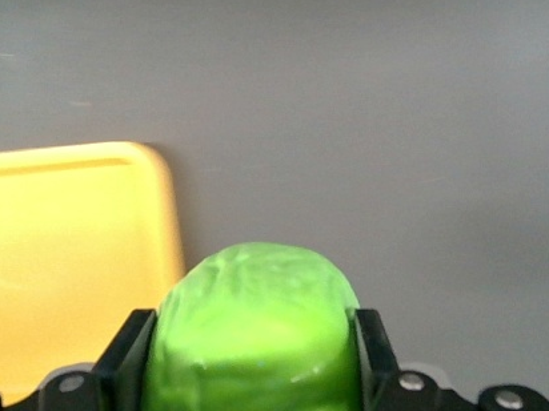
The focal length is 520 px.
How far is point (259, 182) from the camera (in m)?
0.48
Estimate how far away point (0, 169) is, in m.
0.46
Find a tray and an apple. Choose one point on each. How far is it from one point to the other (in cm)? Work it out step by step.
Tray: pixel (49, 224), depth ≈ 48.3 cm
Apple: pixel (252, 357), depth ≈ 11.7 cm
Offset across the image ≈ 20.9 cm
Depth offset = 48.3 - 11.7 = 36.6 cm
Total distance = √(offset across the image² + depth offset²) = √(20.9² + 36.6²) = 42.1 cm
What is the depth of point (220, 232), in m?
0.48
